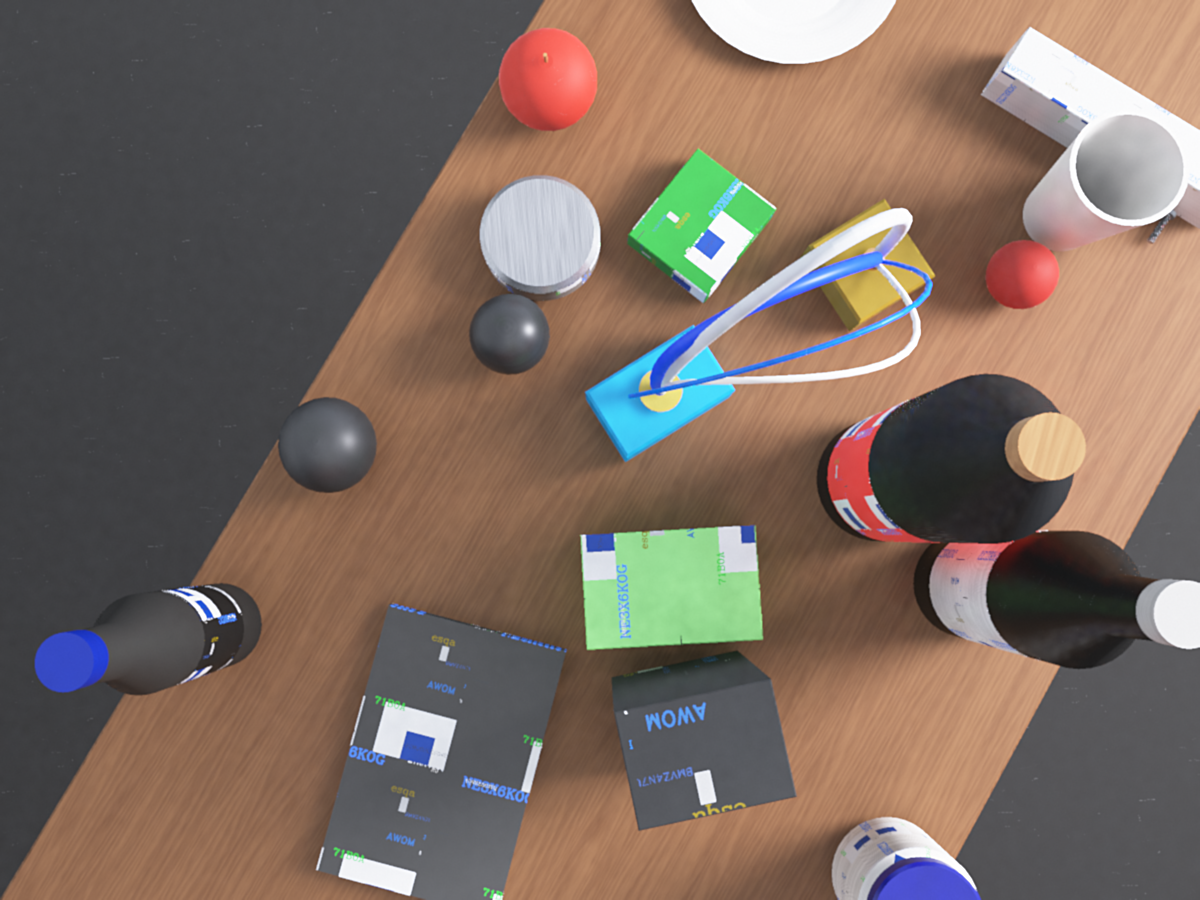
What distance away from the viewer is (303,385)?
155.1 centimetres

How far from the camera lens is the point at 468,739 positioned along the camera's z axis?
2.542ft

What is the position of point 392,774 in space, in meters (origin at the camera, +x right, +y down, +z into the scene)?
(-0.145, 0.227, 0.773)

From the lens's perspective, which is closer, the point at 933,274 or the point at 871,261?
the point at 871,261

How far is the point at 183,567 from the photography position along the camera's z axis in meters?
1.532

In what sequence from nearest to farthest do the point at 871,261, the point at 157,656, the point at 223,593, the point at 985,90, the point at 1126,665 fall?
the point at 157,656 < the point at 871,261 < the point at 223,593 < the point at 985,90 < the point at 1126,665

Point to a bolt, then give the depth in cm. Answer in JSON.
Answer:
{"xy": [1161, 226], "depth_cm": 80.8}

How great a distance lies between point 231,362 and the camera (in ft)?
5.097

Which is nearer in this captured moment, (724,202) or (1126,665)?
(724,202)

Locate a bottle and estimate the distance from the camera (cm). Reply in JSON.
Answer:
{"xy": [953, 465], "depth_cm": 54.0}

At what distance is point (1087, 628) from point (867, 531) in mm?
186

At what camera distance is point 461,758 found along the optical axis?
77.4cm

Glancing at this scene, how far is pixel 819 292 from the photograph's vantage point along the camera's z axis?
2.662 ft

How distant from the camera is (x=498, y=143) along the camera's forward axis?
82.0cm

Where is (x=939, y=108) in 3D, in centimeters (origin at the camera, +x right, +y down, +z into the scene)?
(25.2, -25.4, 82.2)

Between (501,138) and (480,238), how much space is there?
0.297 ft

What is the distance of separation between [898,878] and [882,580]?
0.676 ft

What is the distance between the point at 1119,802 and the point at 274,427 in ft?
4.170

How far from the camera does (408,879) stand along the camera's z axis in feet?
2.518
